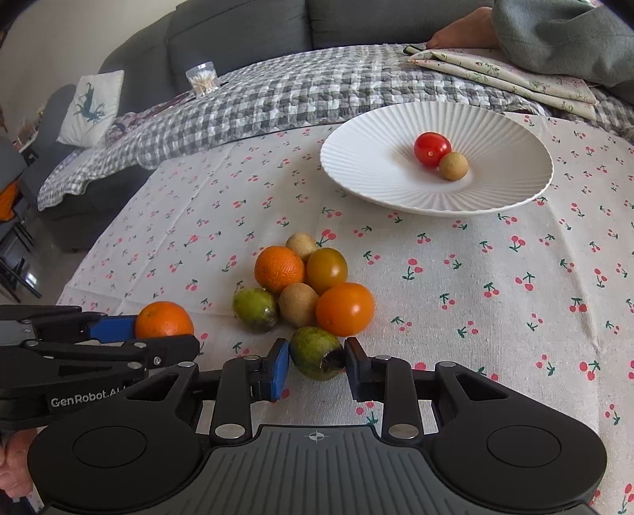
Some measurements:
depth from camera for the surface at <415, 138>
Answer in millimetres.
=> 287 mm
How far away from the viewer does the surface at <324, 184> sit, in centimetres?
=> 29.3 cm
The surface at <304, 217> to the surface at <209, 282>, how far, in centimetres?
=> 10.4 cm
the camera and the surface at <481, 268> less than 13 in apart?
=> yep
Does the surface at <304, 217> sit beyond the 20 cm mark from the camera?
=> yep
